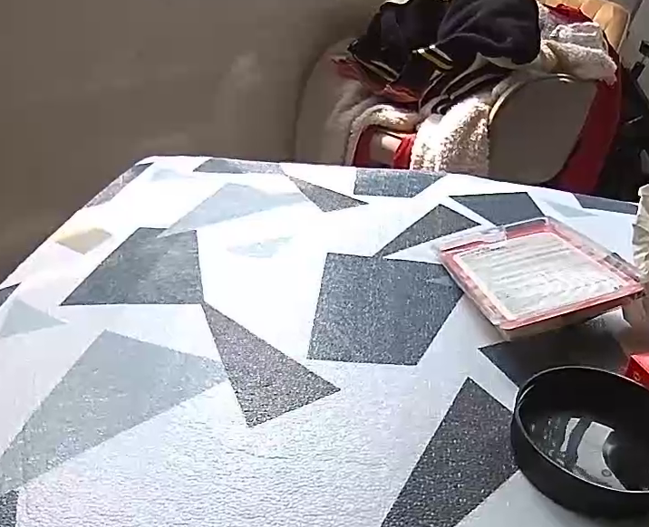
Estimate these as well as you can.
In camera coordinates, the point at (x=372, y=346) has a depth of 0.328 meters.
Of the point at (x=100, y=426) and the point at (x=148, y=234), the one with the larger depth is the point at (x=148, y=234).
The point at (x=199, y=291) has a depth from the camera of 0.390 meters.
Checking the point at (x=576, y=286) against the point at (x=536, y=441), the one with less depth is the point at (x=536, y=441).
